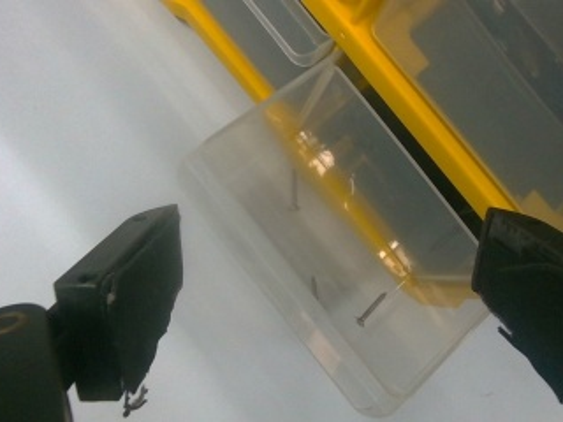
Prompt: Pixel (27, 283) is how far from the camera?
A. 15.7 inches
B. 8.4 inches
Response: B. 8.4 inches

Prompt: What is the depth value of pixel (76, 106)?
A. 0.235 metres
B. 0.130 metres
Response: A. 0.235 metres

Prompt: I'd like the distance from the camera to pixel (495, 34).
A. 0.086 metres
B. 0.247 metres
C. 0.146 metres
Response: C. 0.146 metres

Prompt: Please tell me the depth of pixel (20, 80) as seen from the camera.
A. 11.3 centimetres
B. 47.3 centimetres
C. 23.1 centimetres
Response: C. 23.1 centimetres

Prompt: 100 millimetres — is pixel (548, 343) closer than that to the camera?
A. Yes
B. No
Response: A. Yes

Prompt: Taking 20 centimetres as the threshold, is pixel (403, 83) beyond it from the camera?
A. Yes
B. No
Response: B. No

